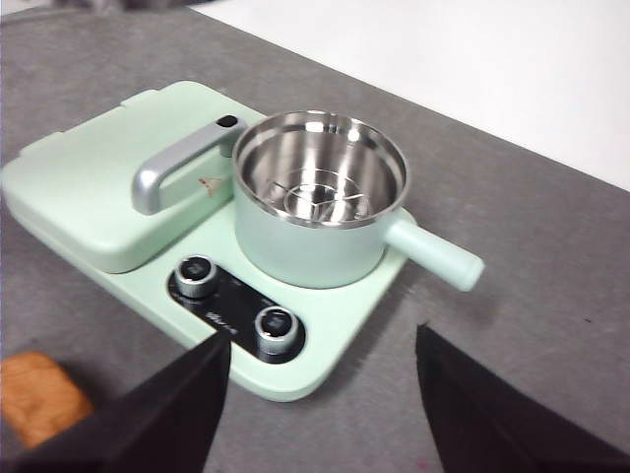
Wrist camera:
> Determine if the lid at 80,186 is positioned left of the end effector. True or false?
True.
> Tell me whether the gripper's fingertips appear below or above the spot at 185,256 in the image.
Below.
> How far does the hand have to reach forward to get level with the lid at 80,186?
0.292 m.
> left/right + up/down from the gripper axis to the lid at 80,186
Left: 0.222 m, then down: 0.034 m.
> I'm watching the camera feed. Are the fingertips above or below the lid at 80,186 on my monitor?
Below.
